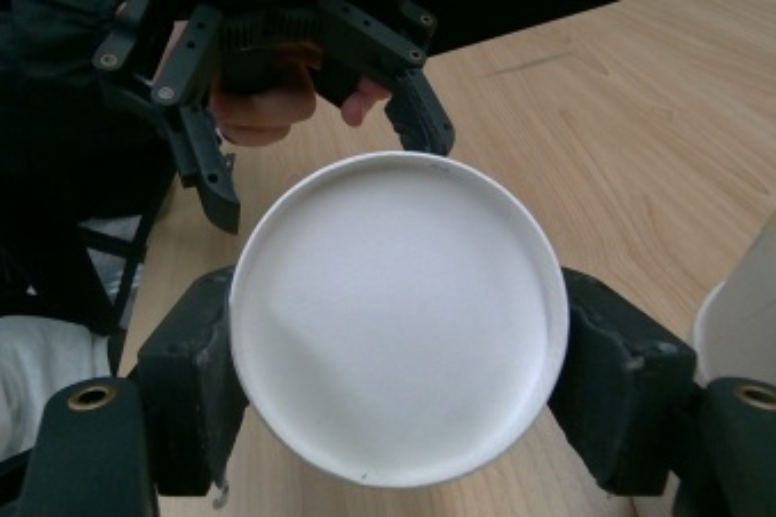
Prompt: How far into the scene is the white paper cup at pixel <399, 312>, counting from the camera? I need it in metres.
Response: 0.083

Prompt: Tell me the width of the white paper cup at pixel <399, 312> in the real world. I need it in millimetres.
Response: 54

